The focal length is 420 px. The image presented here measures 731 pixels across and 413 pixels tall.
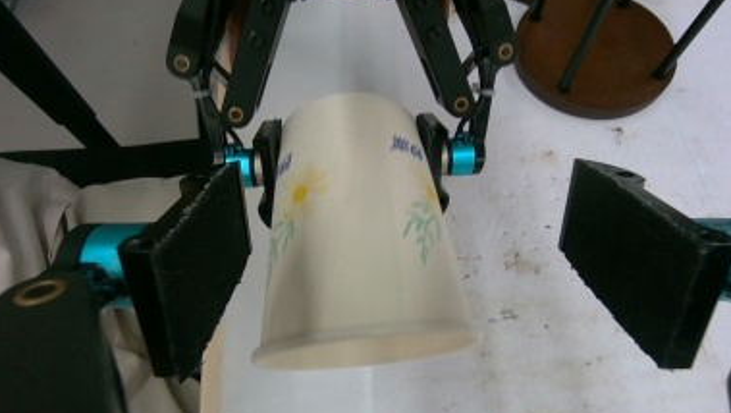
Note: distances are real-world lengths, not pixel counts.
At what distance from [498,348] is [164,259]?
0.660 feet

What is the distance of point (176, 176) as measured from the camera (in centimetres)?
50.6

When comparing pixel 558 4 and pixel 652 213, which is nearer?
pixel 652 213

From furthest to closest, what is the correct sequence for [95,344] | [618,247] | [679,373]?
[679,373] → [618,247] → [95,344]

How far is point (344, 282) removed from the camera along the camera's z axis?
0.106 m

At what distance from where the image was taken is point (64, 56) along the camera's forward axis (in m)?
1.224

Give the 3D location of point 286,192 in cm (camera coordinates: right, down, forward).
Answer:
(-2.5, -0.4, 13.2)

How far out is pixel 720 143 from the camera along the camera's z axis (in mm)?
263

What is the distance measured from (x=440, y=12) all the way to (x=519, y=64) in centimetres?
17.0

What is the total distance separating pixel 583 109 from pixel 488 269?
4.95 inches

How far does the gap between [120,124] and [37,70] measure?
0.719 metres

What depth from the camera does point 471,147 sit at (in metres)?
0.161

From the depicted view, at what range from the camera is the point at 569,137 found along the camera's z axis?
0.272m

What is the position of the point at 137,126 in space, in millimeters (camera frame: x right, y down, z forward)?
(-598, -210, 1106)

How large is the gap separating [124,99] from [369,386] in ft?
3.930

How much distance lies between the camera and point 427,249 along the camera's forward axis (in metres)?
0.116

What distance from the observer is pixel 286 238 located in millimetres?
123

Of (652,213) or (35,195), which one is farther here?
(35,195)

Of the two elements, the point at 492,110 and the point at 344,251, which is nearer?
the point at 344,251

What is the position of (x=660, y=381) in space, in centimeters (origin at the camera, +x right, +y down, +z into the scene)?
(15.4, 9.1, 21.4)

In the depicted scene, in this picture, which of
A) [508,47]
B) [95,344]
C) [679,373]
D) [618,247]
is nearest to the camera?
[95,344]

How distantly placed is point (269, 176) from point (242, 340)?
125mm

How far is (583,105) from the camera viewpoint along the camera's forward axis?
0.885 feet
